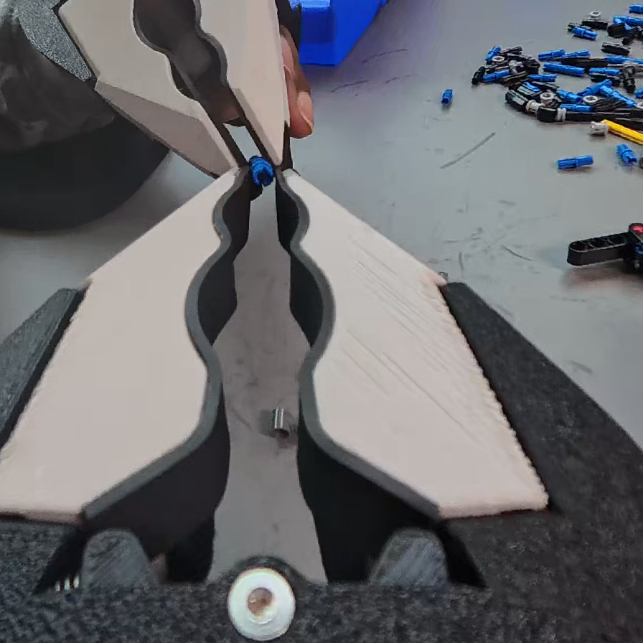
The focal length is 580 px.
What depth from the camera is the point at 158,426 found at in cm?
7.3

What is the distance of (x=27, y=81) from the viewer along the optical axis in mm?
295

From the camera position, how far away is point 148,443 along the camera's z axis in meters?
0.072

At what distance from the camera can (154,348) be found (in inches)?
3.27

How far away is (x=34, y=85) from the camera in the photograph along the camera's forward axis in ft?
0.974

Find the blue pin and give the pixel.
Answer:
(259, 170)

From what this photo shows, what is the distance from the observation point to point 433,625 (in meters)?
0.057

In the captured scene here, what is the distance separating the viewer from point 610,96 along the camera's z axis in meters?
0.331

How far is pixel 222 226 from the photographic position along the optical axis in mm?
109
